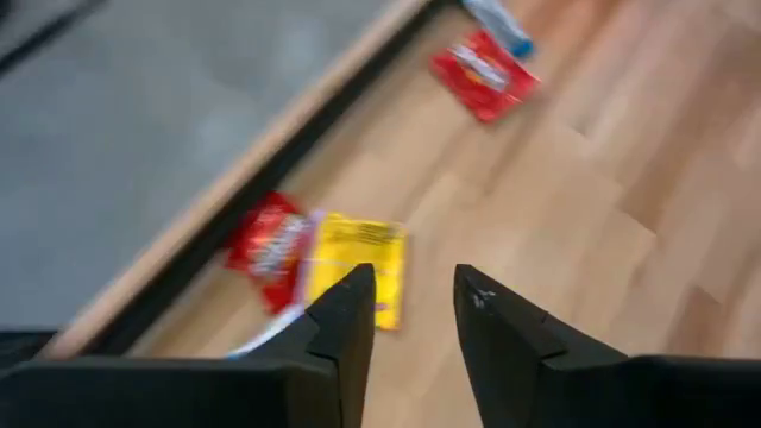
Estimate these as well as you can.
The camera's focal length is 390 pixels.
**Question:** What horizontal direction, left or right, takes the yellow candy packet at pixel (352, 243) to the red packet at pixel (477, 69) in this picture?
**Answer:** Right

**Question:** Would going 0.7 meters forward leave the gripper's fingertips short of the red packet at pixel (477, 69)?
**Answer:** Nope

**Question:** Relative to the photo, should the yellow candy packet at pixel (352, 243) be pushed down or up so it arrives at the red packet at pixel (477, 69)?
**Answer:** Up

